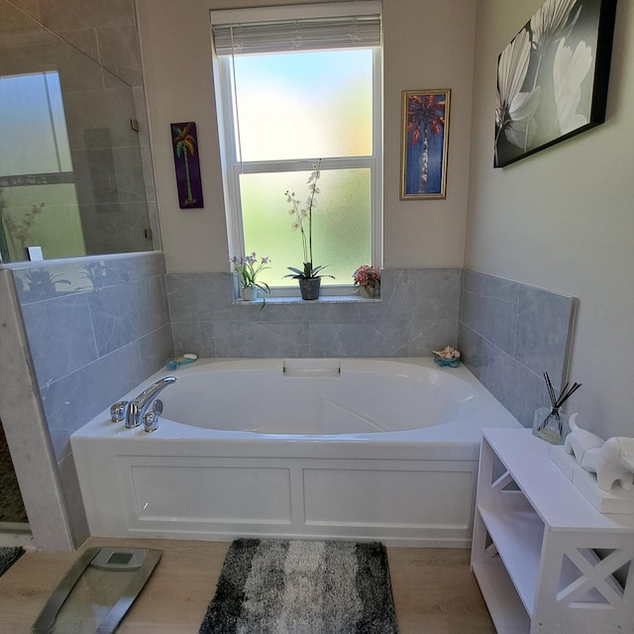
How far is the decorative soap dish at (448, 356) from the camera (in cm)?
208.6
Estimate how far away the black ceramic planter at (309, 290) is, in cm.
221.7
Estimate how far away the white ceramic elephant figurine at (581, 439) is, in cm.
89.4
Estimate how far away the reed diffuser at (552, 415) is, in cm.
109.5
